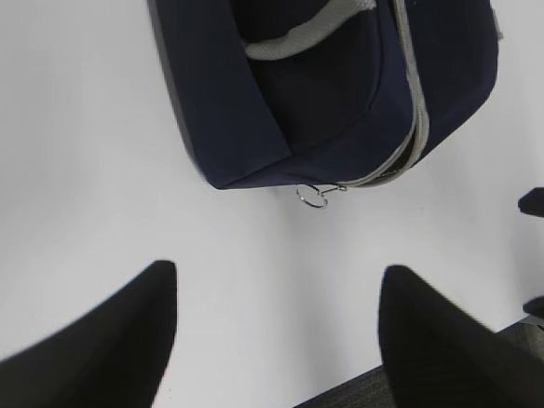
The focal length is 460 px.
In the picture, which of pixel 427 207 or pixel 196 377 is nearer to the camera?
pixel 196 377

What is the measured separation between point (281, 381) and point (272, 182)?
181 mm

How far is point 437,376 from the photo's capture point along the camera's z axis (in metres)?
0.087

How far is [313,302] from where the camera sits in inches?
16.95

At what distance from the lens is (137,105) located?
0.371 m

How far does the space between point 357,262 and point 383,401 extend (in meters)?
1.112

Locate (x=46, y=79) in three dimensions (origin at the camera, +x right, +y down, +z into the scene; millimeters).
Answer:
(-166, -92, 340)

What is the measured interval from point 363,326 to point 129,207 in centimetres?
25.4

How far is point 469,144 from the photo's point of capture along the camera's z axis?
0.569 m

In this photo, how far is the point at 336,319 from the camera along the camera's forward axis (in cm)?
44.1

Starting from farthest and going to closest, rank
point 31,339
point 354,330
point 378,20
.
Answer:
1. point 354,330
2. point 31,339
3. point 378,20

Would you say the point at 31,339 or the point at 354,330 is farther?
the point at 354,330

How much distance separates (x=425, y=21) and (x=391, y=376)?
233 mm

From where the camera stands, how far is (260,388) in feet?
1.293

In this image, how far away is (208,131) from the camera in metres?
0.331

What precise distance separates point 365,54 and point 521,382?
178 millimetres

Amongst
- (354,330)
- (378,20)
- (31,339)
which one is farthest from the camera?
(354,330)

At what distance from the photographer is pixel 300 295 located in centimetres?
42.5

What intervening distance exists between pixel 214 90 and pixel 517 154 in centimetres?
47.7

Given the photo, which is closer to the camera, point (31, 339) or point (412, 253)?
point (31, 339)

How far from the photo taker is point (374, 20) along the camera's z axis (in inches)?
8.27

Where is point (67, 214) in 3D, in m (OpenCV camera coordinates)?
(-0.148, 0.008, 0.336)

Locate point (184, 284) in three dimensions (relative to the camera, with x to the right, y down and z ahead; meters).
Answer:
(-0.070, 0.065, 0.372)
